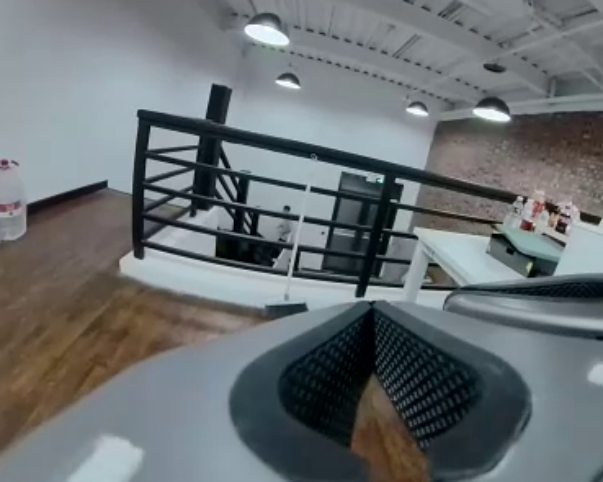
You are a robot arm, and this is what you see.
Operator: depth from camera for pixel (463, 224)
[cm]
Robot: 449.7
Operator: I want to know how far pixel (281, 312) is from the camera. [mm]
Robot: 1478
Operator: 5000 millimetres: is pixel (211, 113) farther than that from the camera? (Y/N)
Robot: N
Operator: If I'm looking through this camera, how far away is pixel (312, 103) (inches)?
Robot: 222.1
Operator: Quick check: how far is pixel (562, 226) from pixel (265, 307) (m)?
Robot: 1.688
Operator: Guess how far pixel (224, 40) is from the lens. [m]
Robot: 3.812
